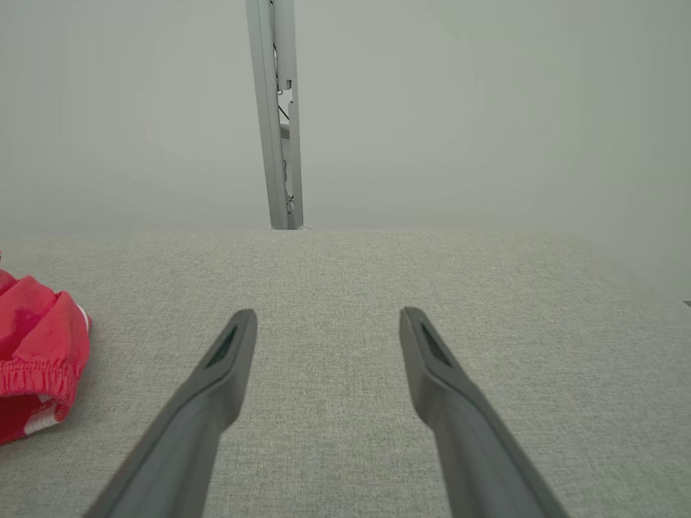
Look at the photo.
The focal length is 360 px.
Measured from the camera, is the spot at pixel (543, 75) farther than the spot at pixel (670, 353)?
Yep.
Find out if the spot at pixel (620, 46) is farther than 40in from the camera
Nope.
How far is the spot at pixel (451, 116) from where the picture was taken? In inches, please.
25.0in.
